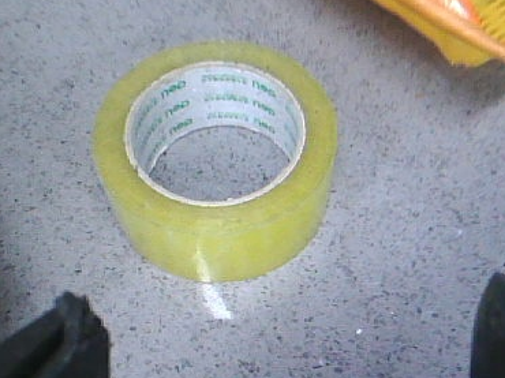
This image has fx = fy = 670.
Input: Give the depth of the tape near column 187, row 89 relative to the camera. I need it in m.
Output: Depth: 0.334 m.
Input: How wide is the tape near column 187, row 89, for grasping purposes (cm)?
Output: I'd estimate 10.4 cm.
